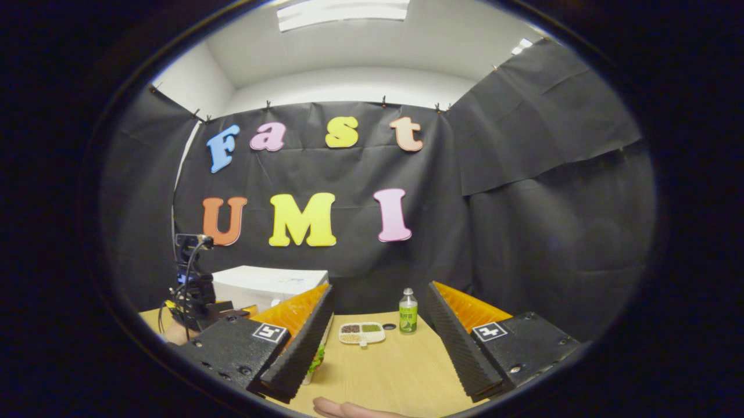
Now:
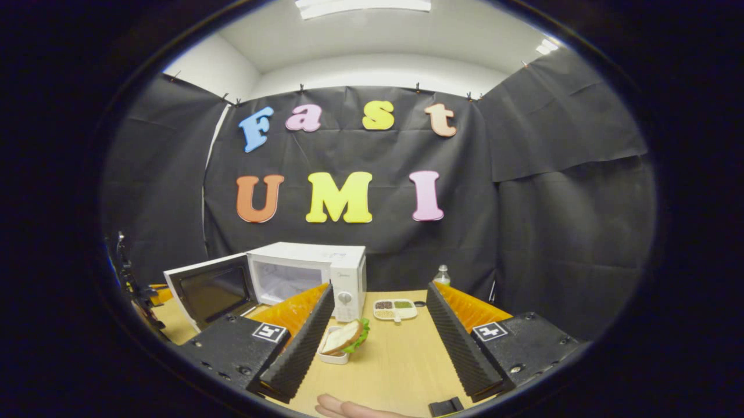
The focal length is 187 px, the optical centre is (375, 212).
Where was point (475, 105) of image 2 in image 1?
[443, 117]
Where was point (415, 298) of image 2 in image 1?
[385, 321]
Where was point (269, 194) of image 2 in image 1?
[234, 217]
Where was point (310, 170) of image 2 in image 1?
[272, 192]
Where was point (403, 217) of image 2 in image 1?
[368, 238]
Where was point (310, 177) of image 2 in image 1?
[272, 200]
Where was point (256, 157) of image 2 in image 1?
[221, 177]
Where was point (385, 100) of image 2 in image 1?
[349, 115]
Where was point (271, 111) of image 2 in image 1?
[237, 130]
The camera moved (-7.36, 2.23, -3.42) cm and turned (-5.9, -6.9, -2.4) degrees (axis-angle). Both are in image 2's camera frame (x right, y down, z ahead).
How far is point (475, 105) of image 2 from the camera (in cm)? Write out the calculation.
Match in image 1: (443, 117)
Lens distortion: too large to triangulate
Estimated depth ≈ 99.8 cm
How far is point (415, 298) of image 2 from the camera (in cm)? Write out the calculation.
Match in image 1: (385, 321)
Lens distortion: too large to triangulate
Estimated depth ≈ 74.4 cm
